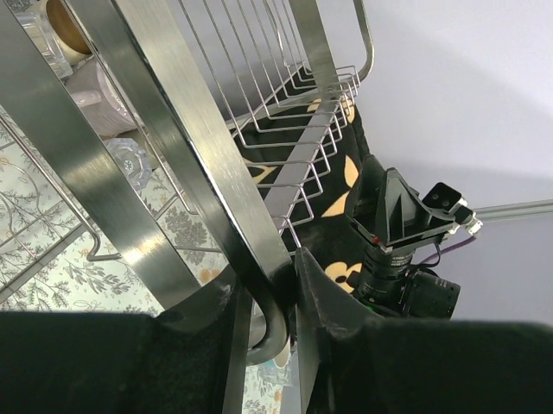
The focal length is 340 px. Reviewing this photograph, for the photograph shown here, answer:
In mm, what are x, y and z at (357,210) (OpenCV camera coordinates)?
(92, -2, 391)

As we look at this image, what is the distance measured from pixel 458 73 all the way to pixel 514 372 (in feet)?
2.479

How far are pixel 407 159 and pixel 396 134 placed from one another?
9.2 cm

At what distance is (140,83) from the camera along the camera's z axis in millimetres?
80

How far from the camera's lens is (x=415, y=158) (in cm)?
85.7

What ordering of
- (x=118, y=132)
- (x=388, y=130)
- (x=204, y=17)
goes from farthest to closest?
(x=388, y=130)
(x=204, y=17)
(x=118, y=132)

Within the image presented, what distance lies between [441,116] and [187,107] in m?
0.778

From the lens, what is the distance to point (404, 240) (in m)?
0.372

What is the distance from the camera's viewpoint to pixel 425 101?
28.06 inches

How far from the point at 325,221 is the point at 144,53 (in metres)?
0.632

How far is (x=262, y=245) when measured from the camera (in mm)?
107

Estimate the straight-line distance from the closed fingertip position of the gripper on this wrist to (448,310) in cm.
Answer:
33.5

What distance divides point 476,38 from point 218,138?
0.680 meters

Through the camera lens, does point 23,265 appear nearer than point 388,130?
Yes

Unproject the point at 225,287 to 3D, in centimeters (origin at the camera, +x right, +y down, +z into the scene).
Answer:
(-1.5, 2.2, 9.5)

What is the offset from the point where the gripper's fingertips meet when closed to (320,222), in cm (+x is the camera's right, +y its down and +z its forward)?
(8.9, 0.3, 54.1)

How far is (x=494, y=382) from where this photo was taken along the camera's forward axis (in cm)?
3.0

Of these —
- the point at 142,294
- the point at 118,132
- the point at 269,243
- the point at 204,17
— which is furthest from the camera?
the point at 204,17

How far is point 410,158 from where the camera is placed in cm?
85.9

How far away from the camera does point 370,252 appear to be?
0.411 metres

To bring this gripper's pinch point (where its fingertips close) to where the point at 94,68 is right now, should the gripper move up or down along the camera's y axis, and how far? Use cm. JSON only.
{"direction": "up", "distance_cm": 19.4}

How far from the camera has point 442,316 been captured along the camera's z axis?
395 mm

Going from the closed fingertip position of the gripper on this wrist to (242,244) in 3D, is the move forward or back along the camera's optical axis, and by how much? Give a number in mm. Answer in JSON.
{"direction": "back", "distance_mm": 48}

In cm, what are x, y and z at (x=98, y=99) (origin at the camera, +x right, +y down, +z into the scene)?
(-22.3, -14.0, 41.4)

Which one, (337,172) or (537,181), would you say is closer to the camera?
(337,172)

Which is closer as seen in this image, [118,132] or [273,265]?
[273,265]

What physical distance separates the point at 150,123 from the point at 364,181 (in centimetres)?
31.3
